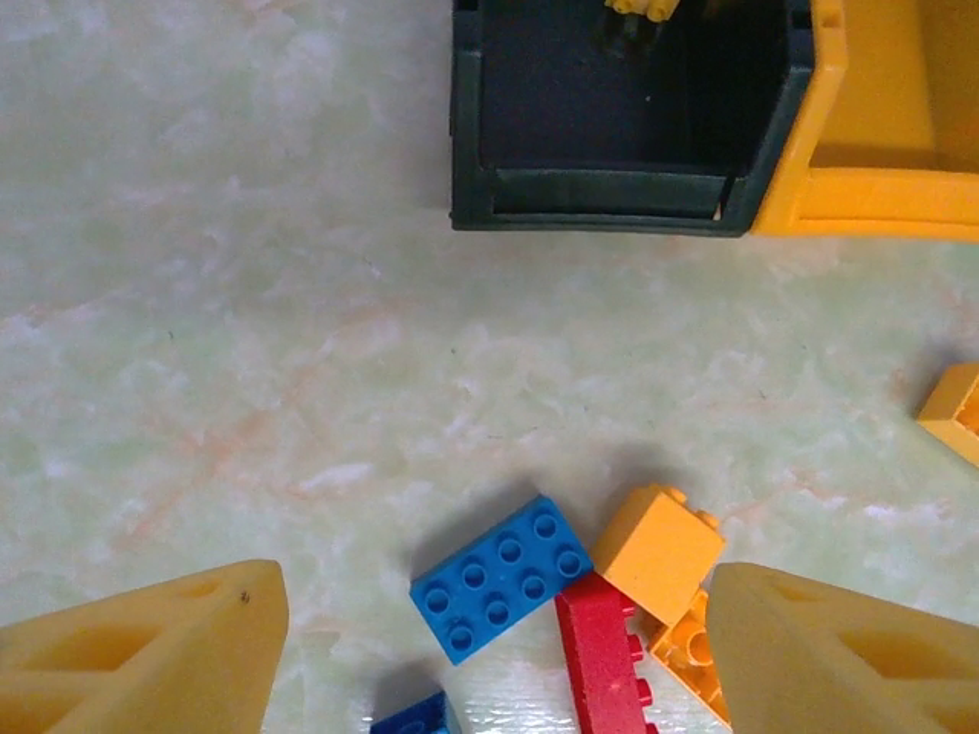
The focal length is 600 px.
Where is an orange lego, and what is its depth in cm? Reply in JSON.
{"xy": [658, 548], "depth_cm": 22.0}
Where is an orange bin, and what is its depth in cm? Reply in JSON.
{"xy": [895, 138], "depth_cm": 28.1}
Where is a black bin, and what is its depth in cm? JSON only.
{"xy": [612, 115], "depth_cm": 27.1}
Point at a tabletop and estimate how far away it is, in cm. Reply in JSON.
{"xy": [230, 306], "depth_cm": 24.8}
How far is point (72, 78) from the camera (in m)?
0.255
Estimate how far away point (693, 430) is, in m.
0.259
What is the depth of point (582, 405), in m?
0.256
